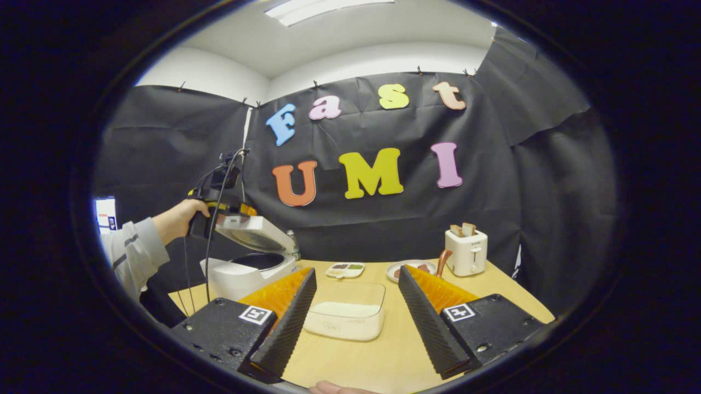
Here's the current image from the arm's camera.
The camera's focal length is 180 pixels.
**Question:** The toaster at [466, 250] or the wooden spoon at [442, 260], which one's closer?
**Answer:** The wooden spoon.

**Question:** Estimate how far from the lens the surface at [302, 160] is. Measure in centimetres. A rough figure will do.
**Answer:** ~109 cm.

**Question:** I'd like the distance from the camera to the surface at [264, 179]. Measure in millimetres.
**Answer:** ~1148 mm.

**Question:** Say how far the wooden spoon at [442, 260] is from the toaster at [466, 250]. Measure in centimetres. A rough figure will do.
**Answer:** ~16 cm.

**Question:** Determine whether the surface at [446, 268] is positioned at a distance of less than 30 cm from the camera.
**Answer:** No.

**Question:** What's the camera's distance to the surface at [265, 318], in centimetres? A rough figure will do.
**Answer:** ~6 cm.

